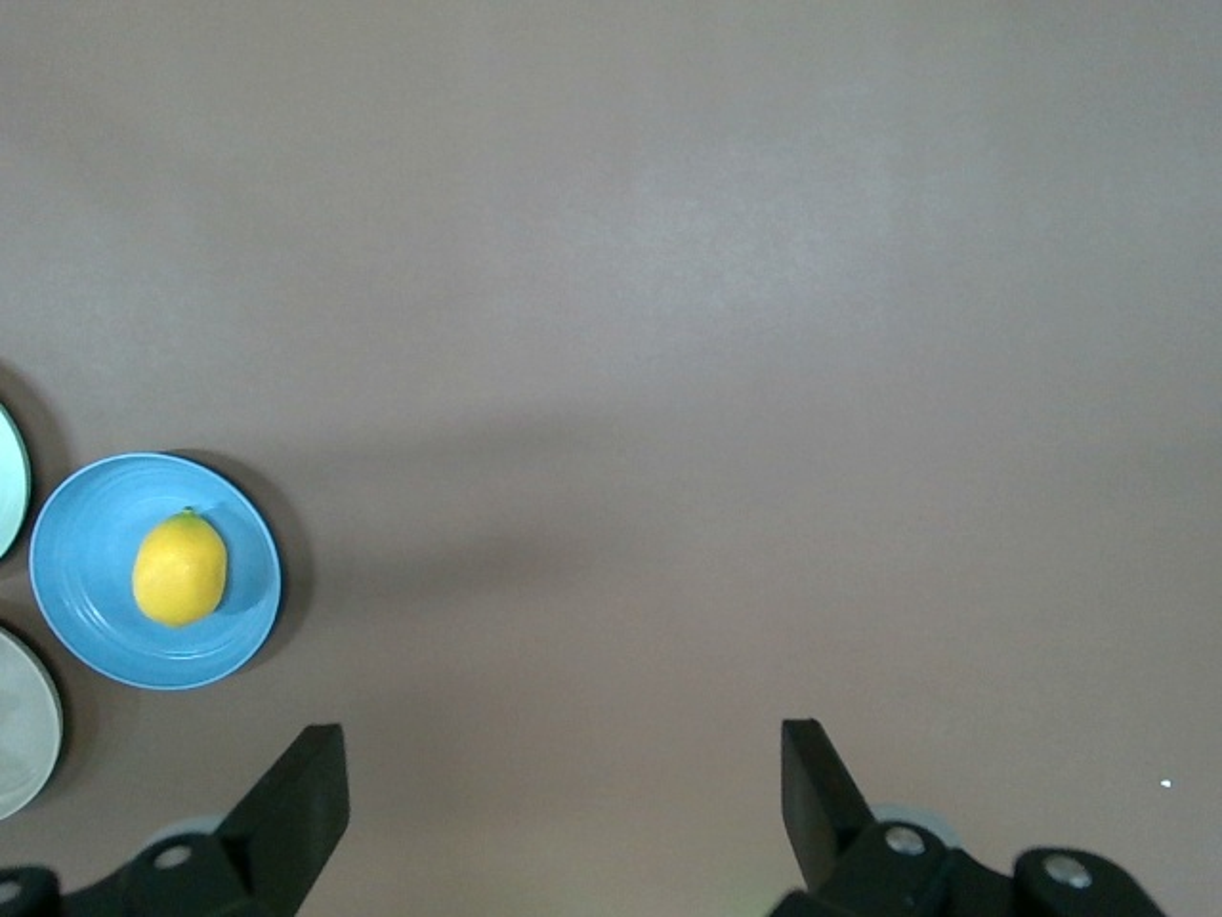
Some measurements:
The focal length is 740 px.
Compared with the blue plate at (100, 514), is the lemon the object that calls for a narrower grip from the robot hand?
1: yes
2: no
1
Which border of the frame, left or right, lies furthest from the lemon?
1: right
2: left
1
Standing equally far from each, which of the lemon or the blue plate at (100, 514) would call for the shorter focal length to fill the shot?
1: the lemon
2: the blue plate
2
